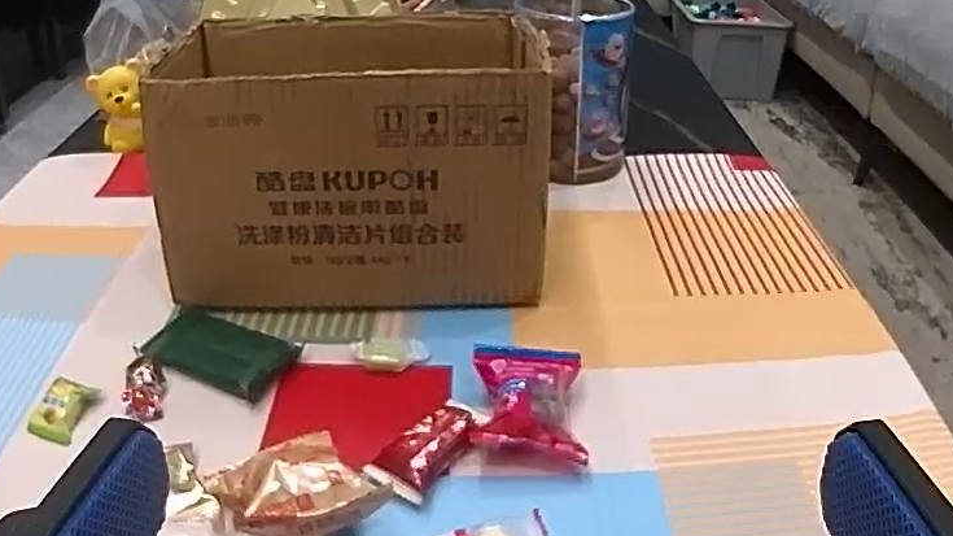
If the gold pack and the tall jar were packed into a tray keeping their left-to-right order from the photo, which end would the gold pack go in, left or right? left
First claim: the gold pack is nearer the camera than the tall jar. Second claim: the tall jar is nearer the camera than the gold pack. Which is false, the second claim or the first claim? the second claim
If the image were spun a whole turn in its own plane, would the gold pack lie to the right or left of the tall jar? left
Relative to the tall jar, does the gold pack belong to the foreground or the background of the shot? the foreground
